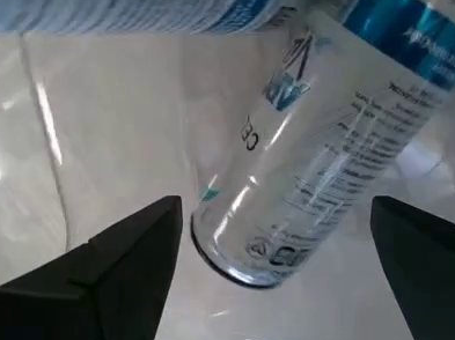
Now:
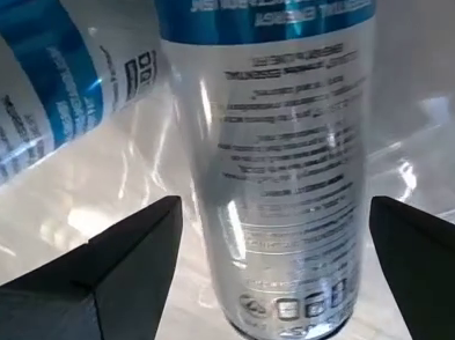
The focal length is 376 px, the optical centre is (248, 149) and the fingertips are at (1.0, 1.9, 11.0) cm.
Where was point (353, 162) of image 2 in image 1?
[383, 171]
